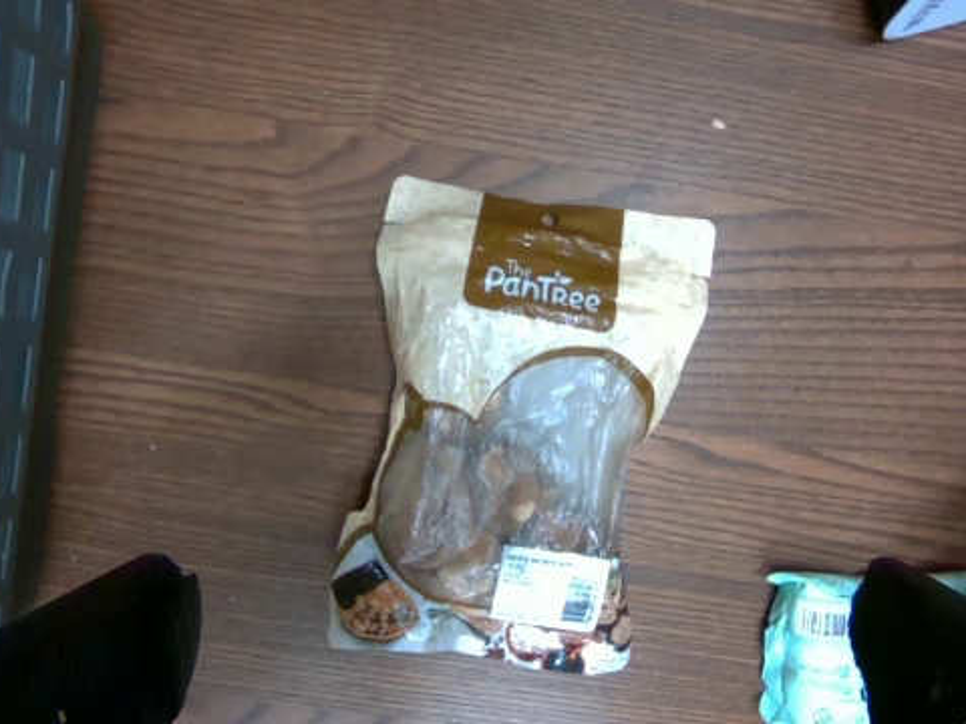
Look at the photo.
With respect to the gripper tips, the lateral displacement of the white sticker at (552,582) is 0.020 meters to the right.
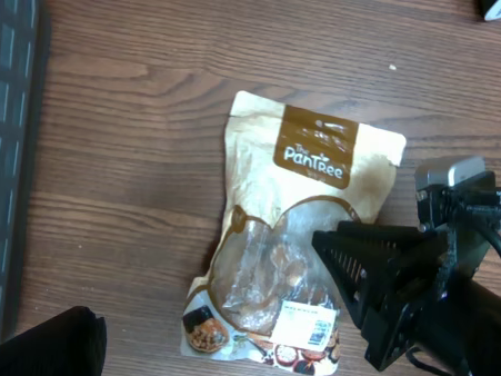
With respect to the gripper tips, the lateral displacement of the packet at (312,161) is 0.032 meters to the right.
